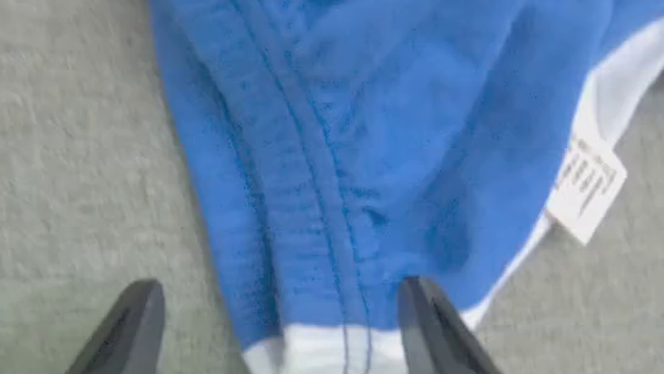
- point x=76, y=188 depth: 11.4 cm
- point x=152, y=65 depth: 12.9 cm
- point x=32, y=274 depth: 10.5 cm
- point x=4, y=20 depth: 11.7 cm
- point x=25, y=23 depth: 11.9 cm
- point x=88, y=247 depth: 11.2 cm
